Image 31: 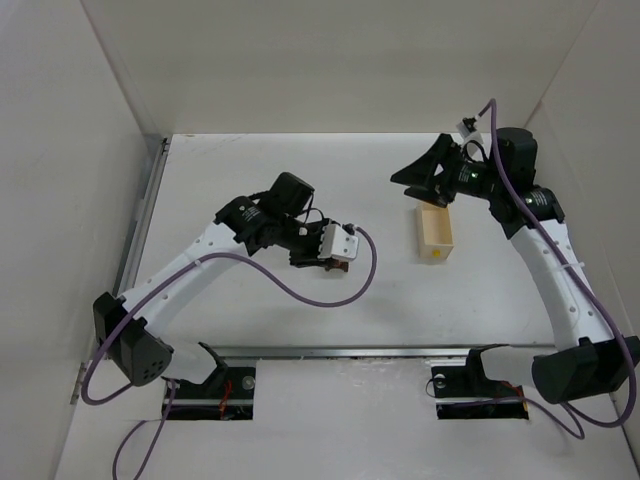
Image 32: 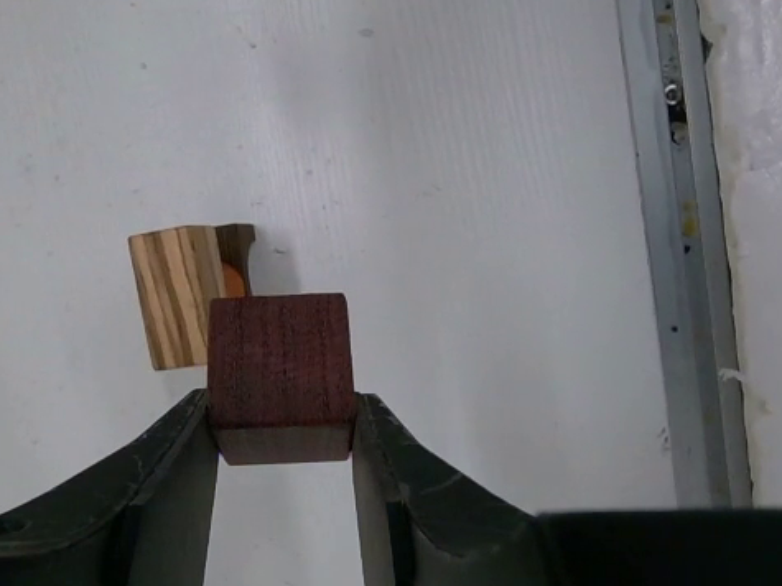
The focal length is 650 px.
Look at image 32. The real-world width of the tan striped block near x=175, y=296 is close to 0.036 m.
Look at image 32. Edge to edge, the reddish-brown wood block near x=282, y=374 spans 0.029 m.
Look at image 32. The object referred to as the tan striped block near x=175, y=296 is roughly 0.057 m long.
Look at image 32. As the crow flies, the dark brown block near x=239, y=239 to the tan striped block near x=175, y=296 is 0.066 m.
